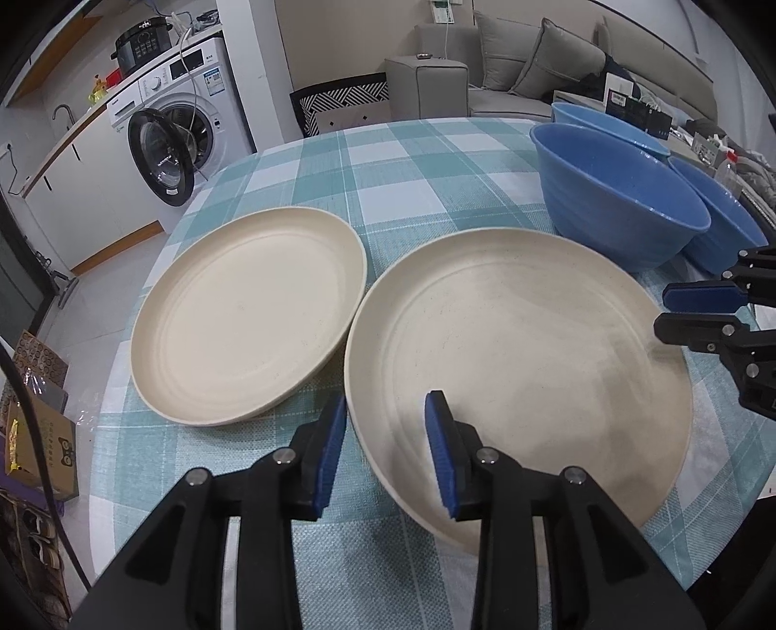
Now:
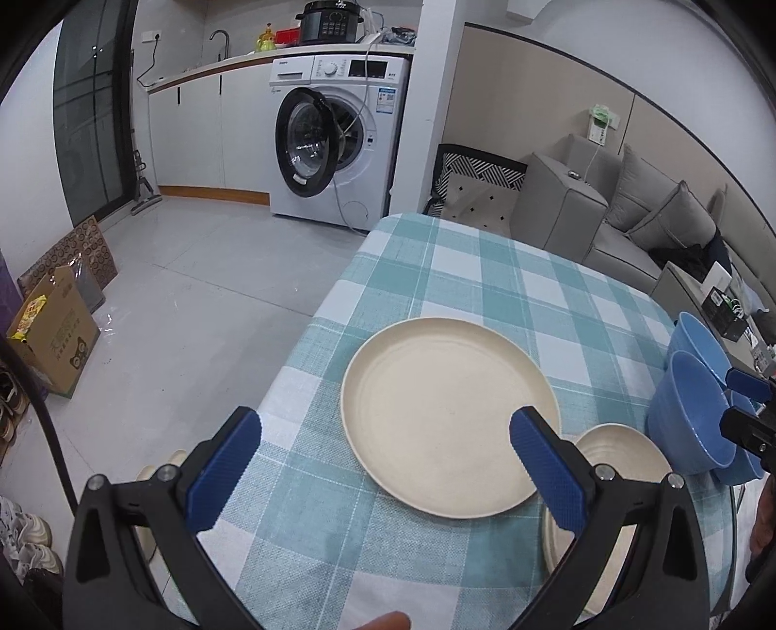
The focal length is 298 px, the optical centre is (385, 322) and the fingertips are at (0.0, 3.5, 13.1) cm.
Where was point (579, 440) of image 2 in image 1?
[397, 265]
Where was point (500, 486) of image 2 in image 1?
[299, 352]
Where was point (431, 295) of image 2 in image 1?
[239, 214]
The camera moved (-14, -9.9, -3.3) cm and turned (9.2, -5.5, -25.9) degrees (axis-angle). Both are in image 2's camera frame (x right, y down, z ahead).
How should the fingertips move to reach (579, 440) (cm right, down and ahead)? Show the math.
Same point in image 1: (397, 265)
Lens distortion: too large to triangulate
Estimated depth ~ 20.6 cm
Right of the camera ~ 17.0 cm
Down from the camera ~ 10.4 cm
Offset = (right, down, depth) - fingertips = (17.0, 10.4, 20.6) - (0.0, 3.5, 13.1) = (17.0, 6.9, 7.5) cm
Between the fingers? no
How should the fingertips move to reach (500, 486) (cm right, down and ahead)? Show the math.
Same point in image 1: (299, 352)
Lens distortion: too large to triangulate
Estimated depth ~ 19.8 cm
Right of the camera ~ 9.1 cm
Down from the camera ~ 13.1 cm
Offset = (right, down, depth) - fingertips = (9.1, 13.1, 19.8) - (0.0, 3.5, 13.1) = (9.1, 9.6, 6.7) cm
Between the fingers? no
